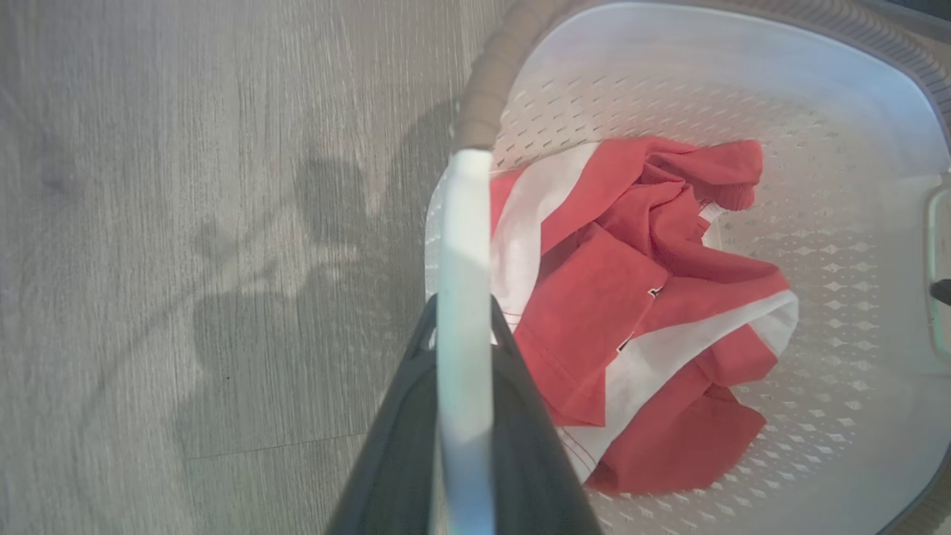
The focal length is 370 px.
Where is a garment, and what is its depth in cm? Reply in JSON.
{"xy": [625, 299], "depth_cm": 18.0}
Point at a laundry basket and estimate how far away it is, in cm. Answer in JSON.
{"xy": [790, 73], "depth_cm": 16.1}
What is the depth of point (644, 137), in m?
0.211
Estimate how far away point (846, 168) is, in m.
0.203
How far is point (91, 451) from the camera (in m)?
0.188
